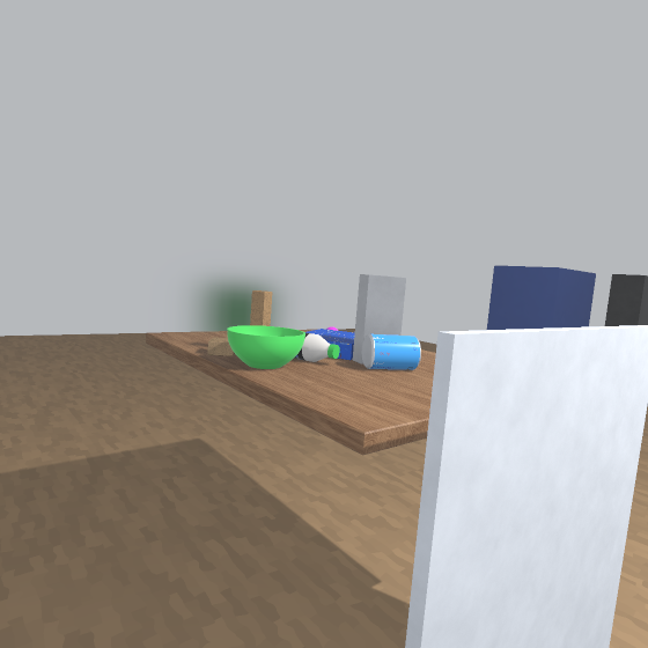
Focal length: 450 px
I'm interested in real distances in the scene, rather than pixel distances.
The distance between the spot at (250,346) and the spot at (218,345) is 16.8 cm.
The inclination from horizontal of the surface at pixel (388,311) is 90°.
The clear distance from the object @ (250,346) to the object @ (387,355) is 13.6 cm.
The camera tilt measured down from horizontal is 6°.
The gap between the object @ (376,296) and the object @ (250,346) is 14.5 cm.
